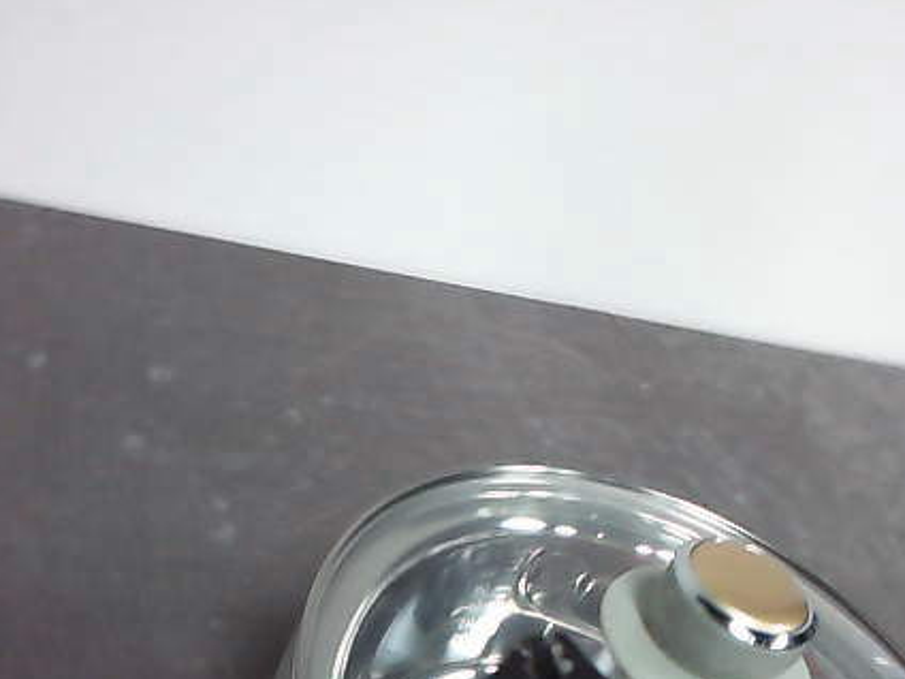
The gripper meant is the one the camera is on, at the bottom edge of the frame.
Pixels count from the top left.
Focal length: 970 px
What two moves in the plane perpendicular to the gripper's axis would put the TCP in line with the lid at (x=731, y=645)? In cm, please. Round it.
Right 5 centimeters; down 7 centimeters.

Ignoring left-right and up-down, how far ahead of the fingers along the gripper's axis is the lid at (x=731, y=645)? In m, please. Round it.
0.12 meters.

